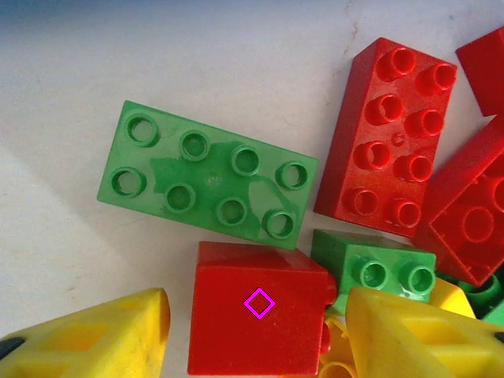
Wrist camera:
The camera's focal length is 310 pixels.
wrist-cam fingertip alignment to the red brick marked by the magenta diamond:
0.0 cm right; 0.5 cm up.
